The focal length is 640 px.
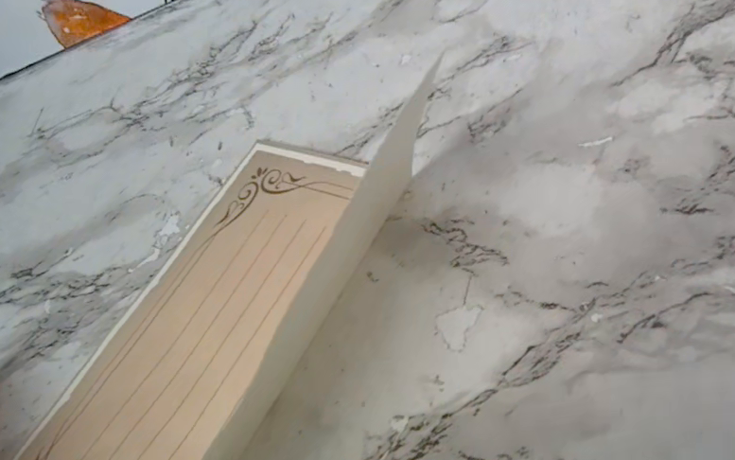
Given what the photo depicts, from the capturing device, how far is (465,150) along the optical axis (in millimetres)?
260

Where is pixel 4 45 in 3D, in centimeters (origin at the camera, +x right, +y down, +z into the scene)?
(-25.6, -12.8, 57.5)

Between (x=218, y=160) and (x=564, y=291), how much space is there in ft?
0.66

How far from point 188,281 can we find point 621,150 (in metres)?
0.19

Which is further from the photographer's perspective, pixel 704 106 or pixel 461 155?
pixel 461 155

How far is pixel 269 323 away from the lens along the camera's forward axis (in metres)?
0.26

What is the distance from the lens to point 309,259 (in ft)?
0.88

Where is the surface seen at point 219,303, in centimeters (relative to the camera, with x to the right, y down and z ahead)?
(-5.4, 2.7, 28.1)

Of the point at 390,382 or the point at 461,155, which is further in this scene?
the point at 461,155

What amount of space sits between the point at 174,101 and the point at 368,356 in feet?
0.75

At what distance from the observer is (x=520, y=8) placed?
29.8cm

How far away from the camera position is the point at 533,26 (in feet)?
0.94

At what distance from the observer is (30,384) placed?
1.020ft

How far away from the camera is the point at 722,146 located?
0.643 feet

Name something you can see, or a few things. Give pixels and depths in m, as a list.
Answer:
- letter paper (152, 422): 0.260 m

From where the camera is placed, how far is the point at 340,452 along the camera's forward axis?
210 mm

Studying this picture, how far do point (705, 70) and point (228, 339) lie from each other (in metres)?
0.21

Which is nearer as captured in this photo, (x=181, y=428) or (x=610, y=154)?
(x=610, y=154)
